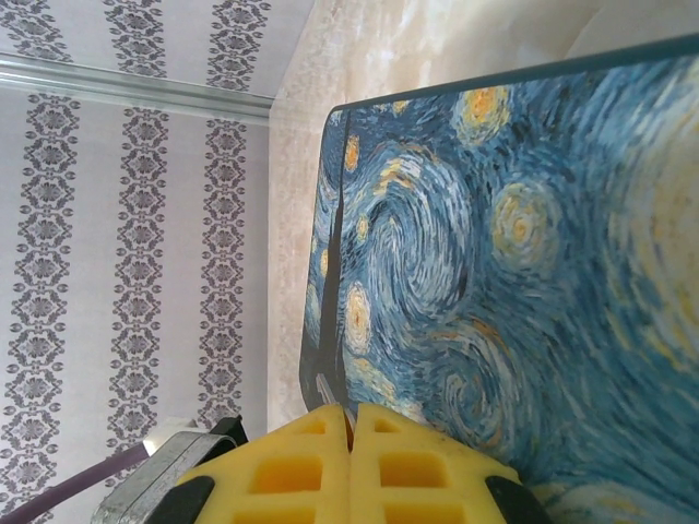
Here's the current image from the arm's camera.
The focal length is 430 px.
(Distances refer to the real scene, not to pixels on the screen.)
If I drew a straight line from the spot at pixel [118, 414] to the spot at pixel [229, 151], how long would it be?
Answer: 47.5 centimetres
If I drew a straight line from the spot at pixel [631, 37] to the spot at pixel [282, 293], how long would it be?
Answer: 51.5 centimetres
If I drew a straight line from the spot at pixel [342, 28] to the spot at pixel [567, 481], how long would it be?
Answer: 41.0 centimetres
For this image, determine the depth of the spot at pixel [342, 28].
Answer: 38.9 centimetres
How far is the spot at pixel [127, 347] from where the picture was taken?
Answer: 68.1 centimetres
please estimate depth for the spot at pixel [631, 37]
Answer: 13.1 centimetres
